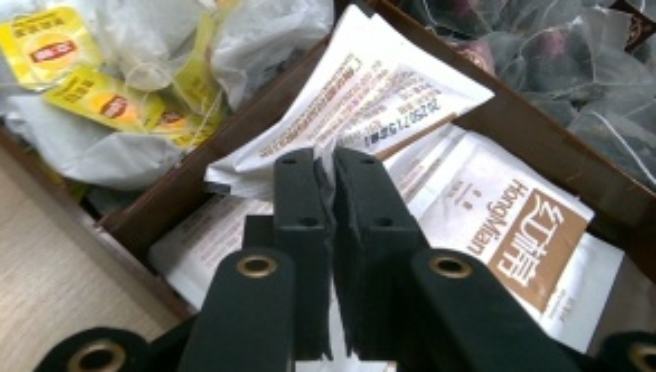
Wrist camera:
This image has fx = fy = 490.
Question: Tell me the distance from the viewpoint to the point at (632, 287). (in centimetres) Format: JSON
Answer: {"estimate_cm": 16.7}

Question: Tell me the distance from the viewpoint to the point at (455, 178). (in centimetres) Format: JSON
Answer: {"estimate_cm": 17.1}

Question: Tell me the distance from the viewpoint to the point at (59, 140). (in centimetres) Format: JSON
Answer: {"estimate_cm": 12.8}

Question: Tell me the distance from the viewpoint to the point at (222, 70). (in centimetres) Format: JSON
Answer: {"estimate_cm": 15.0}

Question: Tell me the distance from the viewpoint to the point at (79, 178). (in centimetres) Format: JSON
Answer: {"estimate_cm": 12.2}

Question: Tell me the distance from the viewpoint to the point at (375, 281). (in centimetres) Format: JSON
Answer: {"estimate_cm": 8.0}

